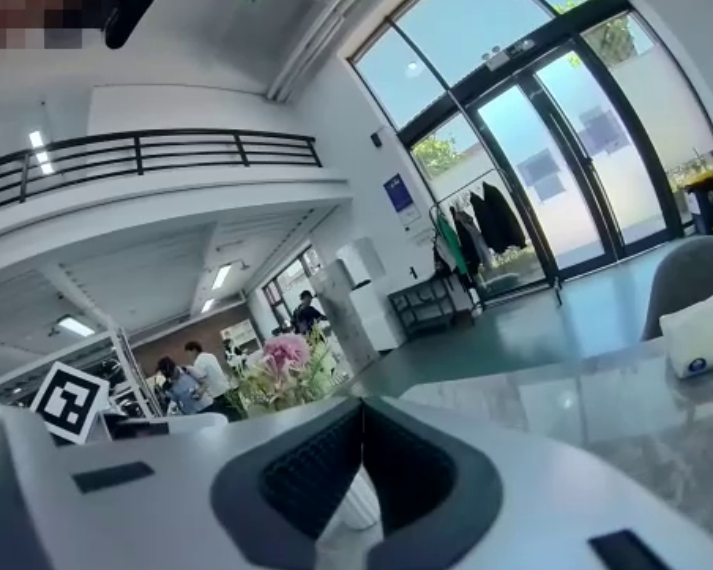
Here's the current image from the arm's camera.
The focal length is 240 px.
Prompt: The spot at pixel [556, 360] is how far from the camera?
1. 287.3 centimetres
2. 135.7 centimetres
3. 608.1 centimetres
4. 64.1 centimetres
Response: 2

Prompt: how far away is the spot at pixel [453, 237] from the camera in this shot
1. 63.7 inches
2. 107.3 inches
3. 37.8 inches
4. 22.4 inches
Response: 2

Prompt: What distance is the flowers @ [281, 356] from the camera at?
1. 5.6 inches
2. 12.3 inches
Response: 2

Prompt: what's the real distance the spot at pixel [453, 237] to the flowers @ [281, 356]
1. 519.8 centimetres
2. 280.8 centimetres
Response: 2

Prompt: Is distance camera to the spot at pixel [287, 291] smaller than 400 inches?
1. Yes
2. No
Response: 1

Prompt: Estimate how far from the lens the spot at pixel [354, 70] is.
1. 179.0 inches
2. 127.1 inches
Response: 2

